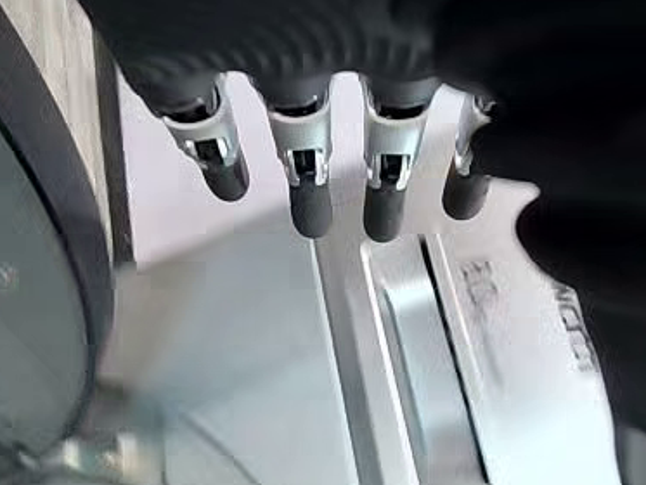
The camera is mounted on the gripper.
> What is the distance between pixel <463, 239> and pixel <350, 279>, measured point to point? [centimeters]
6.2 cm
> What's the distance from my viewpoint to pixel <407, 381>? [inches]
9.9 in
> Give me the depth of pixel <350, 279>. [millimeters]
283 mm
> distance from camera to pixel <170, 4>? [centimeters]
7.8 cm
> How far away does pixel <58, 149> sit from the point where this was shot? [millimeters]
185 mm
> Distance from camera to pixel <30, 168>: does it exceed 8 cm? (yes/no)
yes
